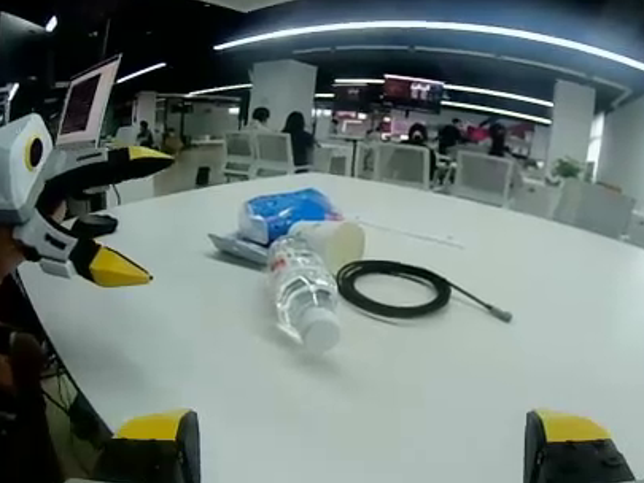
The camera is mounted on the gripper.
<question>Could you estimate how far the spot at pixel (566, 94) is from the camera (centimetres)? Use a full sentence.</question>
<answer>The camera is separated from the spot at pixel (566, 94) by 437.5 centimetres.</answer>
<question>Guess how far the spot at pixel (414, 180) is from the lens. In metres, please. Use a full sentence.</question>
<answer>The spot at pixel (414, 180) has a depth from the camera of 2.676 metres.</answer>
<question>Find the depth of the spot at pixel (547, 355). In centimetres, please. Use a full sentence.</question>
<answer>Looking through the camera, the spot at pixel (547, 355) is about 26.9 centimetres away.</answer>
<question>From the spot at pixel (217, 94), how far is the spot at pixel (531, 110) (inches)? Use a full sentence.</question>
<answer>The distance separating the spot at pixel (217, 94) and the spot at pixel (531, 110) is roughly 216.4 inches.</answer>
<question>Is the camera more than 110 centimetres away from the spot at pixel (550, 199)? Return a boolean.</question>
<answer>true</answer>
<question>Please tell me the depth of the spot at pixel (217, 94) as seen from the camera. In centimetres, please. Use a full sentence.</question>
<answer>Along the camera's viewing axis, the spot at pixel (217, 94) is 530.3 centimetres out.</answer>
